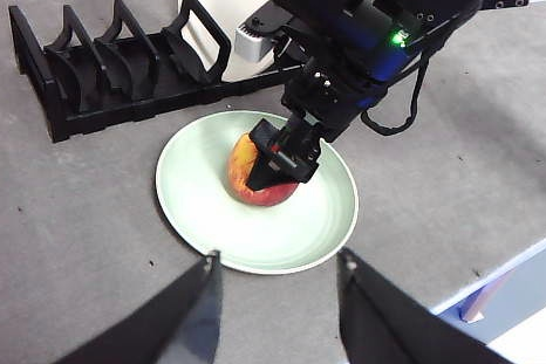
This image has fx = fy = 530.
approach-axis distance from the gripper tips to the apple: 34 cm.
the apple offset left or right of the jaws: Left 3 cm.
